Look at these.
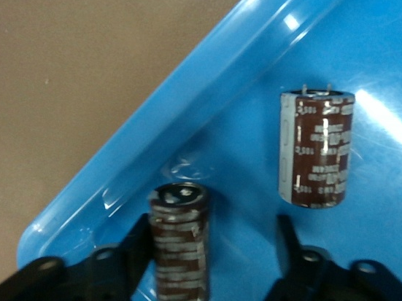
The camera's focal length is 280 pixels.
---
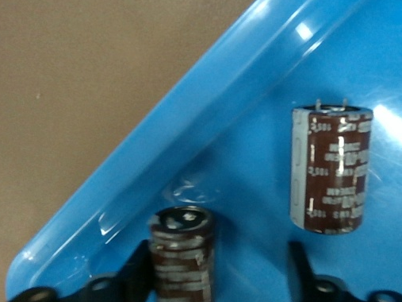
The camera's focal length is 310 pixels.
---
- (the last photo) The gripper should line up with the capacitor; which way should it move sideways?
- right
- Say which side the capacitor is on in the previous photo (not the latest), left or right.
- right
